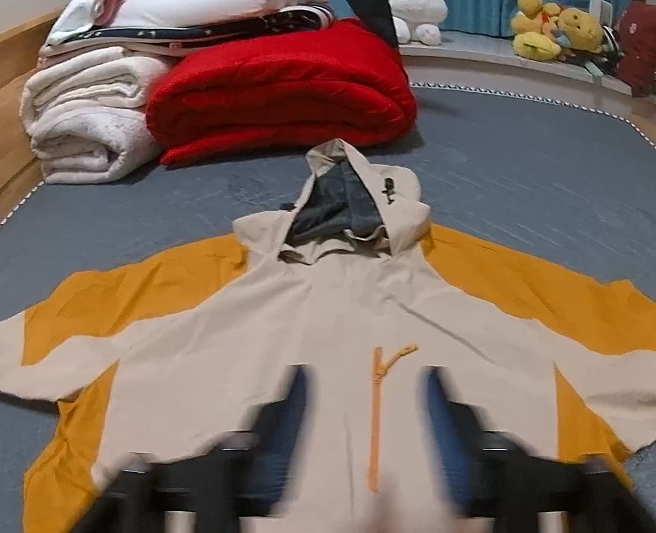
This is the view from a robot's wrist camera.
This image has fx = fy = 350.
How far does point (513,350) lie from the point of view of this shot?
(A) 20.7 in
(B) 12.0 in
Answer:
(B) 12.0 in
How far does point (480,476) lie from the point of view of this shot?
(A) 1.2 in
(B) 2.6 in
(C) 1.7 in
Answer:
(B) 2.6 in
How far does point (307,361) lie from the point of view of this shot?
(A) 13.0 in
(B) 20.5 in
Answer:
(A) 13.0 in
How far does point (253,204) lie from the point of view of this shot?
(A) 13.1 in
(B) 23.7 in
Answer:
(B) 23.7 in
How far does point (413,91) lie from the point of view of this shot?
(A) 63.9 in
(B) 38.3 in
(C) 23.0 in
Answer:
(B) 38.3 in
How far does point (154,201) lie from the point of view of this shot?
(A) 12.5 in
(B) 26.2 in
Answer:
(B) 26.2 in
